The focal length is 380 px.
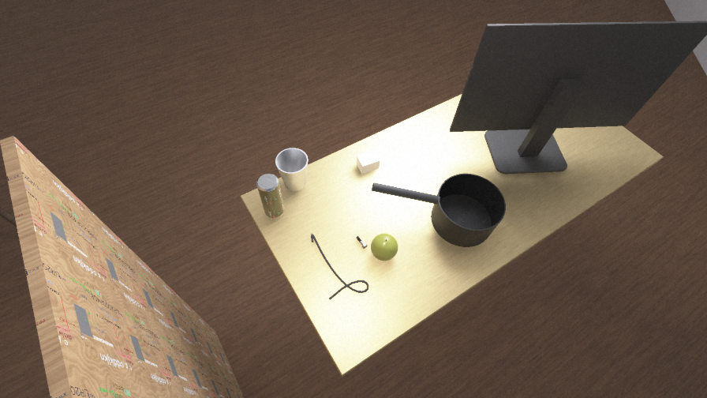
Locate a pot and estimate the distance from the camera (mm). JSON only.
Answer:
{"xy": [461, 206], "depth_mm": 1060}

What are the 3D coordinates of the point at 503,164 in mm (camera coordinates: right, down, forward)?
(446, -102, 1139)

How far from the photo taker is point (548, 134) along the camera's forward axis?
1.080 meters

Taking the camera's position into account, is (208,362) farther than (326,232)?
Yes

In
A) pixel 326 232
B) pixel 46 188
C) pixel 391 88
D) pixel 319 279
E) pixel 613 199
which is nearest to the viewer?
pixel 46 188

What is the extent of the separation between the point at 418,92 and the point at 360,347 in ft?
6.728

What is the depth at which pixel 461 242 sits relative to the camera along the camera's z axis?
0.980 meters

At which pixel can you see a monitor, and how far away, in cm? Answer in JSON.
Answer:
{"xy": [564, 83], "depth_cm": 93.7}

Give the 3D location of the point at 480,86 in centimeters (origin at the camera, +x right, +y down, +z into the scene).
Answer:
(31.3, -27.7, 94.5)

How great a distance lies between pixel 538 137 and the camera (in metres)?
1.085

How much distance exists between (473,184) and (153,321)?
85.2cm

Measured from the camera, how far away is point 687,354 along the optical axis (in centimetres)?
170.8

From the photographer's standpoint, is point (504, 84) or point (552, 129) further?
point (552, 129)

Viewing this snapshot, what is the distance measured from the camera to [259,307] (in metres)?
1.749

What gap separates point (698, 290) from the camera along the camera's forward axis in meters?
1.876

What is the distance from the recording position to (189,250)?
6.196 ft

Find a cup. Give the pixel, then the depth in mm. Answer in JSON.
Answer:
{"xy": [293, 164], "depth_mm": 1070}

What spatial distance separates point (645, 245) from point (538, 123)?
1.462 m

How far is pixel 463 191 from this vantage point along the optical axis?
1068 millimetres

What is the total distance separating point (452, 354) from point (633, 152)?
1045 millimetres
